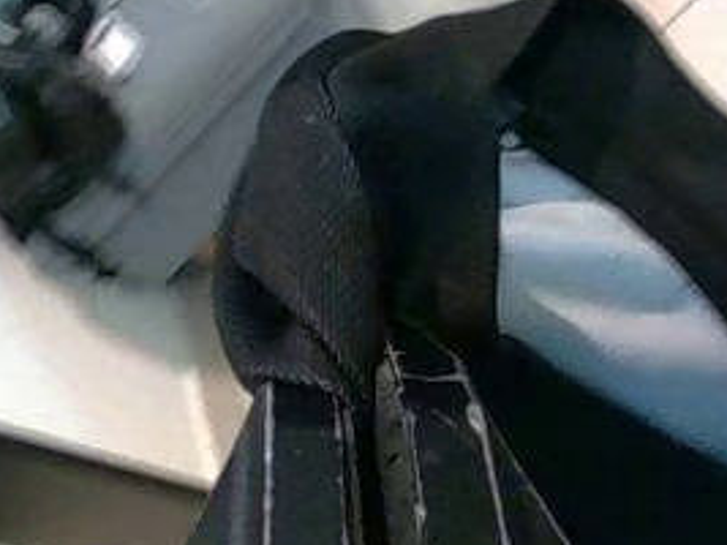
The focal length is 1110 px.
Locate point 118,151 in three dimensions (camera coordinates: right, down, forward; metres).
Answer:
(-0.255, -0.126, 1.135)

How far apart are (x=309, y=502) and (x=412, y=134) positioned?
0.05 meters

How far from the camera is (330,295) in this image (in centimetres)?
10.1

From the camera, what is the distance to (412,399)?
0.09 m

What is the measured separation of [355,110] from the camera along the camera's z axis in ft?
0.40

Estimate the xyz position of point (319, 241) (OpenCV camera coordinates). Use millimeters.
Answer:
(-4, -3, 106)

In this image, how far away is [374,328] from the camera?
98 mm

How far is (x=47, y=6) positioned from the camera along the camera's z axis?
4.162ft

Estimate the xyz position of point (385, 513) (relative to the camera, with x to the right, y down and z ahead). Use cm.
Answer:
(0.2, 1.8, 8.5)

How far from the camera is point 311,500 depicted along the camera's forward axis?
0.08 meters

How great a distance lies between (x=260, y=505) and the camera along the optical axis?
0.08 m

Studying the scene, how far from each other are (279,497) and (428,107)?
0.194 ft

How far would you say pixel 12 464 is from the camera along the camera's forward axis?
1.05 meters

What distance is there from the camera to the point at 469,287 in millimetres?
112
